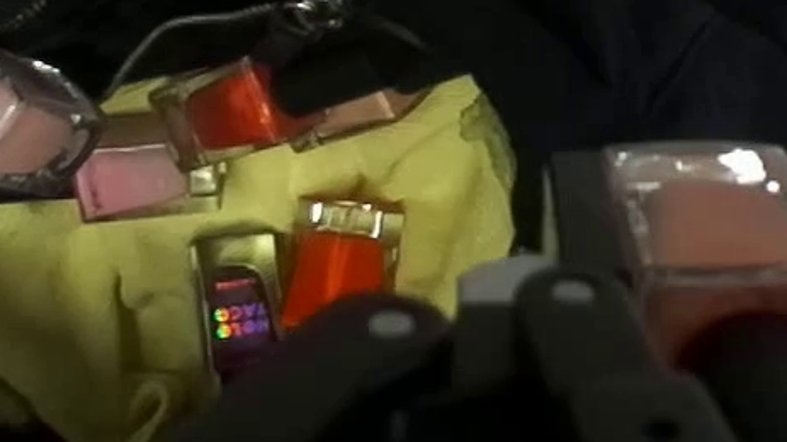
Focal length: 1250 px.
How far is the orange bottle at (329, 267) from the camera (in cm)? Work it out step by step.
Physical size ≈ 3.3 cm
Endpoints: (291, 263), (392, 275)
Size in the image = sqrt((392 - 291)^2 + (275 - 263)^2) = 102 px
Depth = focal length * physical size / size in the image = 1250 * 3.3 / 102 = 40.4 cm
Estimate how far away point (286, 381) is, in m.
0.11
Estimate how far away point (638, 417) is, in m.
0.10
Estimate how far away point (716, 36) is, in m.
0.32
